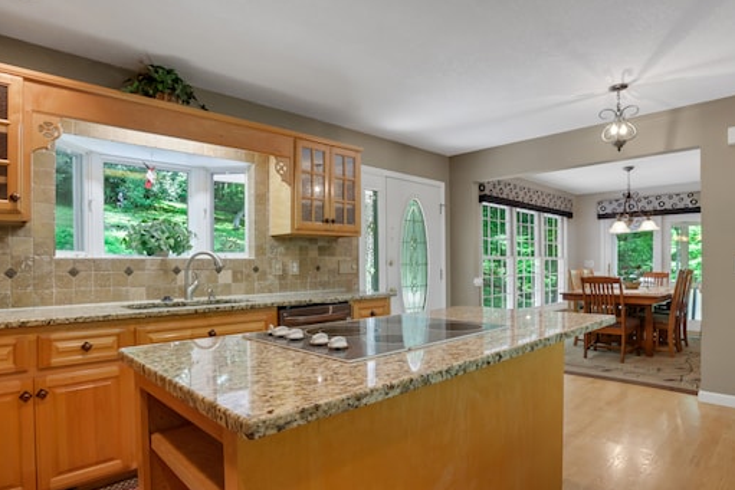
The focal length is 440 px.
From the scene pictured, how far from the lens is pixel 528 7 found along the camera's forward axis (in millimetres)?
2181

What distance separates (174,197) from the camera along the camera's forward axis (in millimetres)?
3119

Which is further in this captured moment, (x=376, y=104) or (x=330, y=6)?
(x=376, y=104)

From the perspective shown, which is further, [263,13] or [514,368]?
[263,13]

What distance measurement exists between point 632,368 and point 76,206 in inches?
193

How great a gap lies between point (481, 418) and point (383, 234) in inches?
123

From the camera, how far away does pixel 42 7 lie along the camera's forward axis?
6.97 feet

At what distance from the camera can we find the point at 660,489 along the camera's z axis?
2096mm

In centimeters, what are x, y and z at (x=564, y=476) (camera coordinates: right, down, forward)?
(103, 122, 224)

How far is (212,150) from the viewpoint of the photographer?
314 cm

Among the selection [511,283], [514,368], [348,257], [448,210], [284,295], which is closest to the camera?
[514,368]

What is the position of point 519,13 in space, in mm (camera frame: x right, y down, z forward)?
(753, -1140, 2232)

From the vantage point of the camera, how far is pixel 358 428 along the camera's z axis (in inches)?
36.8

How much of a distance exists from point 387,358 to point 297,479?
0.36 m

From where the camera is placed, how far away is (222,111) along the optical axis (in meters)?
3.18

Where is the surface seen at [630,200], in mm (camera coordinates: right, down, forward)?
(4438, -738, 7456)

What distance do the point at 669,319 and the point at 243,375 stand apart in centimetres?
529

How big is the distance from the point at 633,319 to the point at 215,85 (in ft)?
15.8

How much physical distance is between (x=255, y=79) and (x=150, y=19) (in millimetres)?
819

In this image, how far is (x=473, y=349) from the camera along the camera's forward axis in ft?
3.87

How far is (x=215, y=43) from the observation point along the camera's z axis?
8.16 ft

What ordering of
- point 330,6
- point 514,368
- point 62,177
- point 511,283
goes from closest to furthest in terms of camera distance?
point 514,368 < point 330,6 < point 62,177 < point 511,283

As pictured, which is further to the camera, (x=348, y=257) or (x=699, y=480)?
(x=348, y=257)
